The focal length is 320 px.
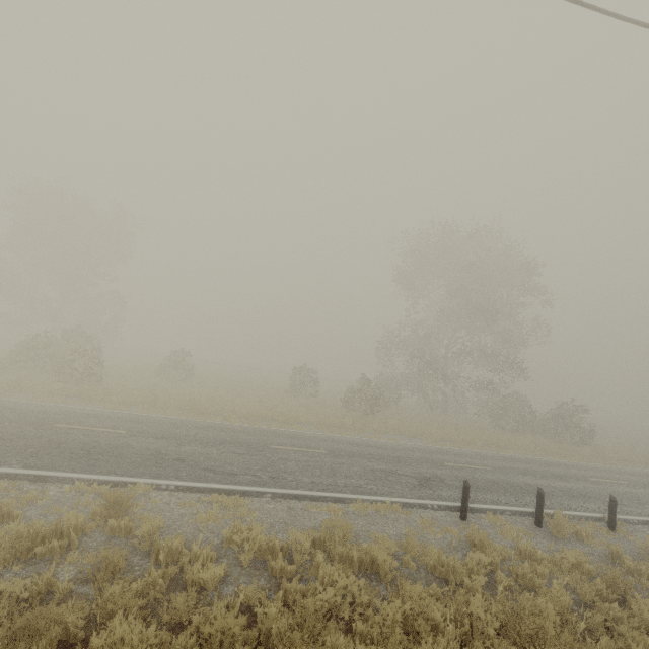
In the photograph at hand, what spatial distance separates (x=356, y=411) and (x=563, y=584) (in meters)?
17.8

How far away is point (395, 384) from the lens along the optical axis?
32.5 metres

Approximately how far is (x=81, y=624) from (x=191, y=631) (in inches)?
53.4

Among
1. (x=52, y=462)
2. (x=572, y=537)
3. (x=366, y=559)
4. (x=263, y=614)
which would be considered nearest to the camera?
(x=263, y=614)

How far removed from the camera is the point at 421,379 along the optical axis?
26.4 metres

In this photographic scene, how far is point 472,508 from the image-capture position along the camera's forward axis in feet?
32.2

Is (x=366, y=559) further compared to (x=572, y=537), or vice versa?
(x=572, y=537)

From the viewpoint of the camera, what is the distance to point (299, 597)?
497cm

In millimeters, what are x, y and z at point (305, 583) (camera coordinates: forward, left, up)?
(5703, 330, -4554)

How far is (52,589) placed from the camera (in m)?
4.79

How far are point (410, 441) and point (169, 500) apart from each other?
14.0 m

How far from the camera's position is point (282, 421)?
1758cm

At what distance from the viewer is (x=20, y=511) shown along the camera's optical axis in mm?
6121

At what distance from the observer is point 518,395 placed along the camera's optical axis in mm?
26672

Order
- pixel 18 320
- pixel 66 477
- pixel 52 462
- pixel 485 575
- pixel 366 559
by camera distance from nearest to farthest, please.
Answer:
pixel 366 559 < pixel 485 575 < pixel 66 477 < pixel 52 462 < pixel 18 320

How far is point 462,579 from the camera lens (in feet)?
20.9

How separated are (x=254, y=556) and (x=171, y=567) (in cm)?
163

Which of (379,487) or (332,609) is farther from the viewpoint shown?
(379,487)

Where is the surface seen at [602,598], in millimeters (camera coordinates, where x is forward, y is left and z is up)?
(6480, -5559, -5478)

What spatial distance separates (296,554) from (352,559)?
1108 mm

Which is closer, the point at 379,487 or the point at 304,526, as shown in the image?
the point at 304,526

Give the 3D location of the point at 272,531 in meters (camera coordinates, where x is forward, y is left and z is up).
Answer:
(7.12, 1.15, -4.55)
